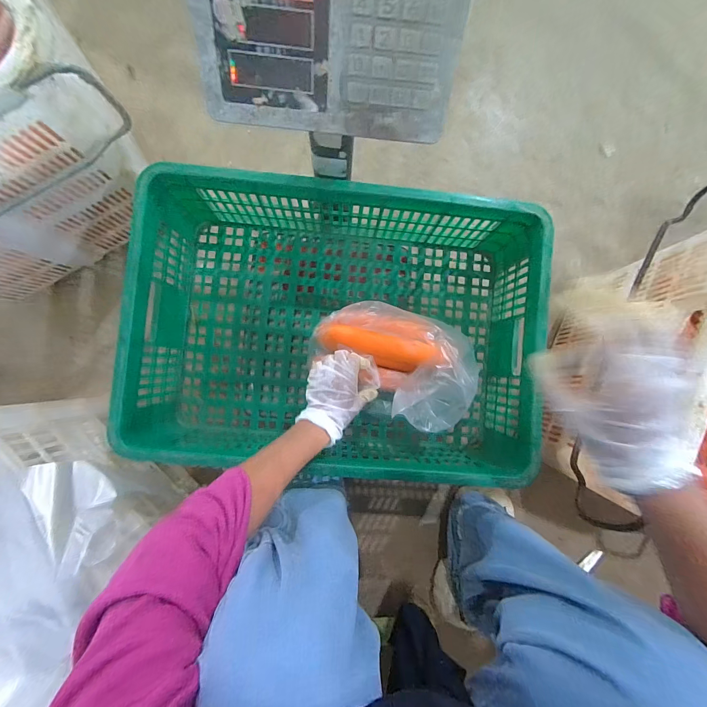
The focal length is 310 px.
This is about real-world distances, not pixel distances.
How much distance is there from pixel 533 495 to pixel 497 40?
41.53 inches

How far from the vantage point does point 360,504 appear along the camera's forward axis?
0.668 meters

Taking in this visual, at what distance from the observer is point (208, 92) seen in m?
0.308

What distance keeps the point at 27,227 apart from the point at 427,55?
617 millimetres

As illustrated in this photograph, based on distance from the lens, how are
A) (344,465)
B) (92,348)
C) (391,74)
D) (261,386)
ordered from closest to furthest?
(391,74)
(344,465)
(261,386)
(92,348)

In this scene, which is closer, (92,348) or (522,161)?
(92,348)

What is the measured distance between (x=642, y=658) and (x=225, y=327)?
2.007 feet

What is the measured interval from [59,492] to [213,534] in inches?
10.77

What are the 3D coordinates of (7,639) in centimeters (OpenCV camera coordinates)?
(-41.1, 34.0, 37.3)

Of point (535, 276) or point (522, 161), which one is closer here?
point (535, 276)

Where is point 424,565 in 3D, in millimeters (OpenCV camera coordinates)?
(149, 442, 653)

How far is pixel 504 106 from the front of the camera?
2.396ft

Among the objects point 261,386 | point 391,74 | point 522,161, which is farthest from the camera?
point 522,161

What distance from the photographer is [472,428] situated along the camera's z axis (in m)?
0.582

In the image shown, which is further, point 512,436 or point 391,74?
point 512,436

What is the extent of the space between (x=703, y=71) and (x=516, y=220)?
0.827 meters

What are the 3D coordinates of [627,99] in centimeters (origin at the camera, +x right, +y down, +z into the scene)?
(65.6, -60.8, 75.0)

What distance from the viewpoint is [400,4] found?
0.267 m

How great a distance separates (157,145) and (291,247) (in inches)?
16.13

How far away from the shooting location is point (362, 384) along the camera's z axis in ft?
1.679

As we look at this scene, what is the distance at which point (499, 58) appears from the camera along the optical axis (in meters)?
0.740

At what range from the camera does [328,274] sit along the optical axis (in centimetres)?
58.2

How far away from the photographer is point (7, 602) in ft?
1.233
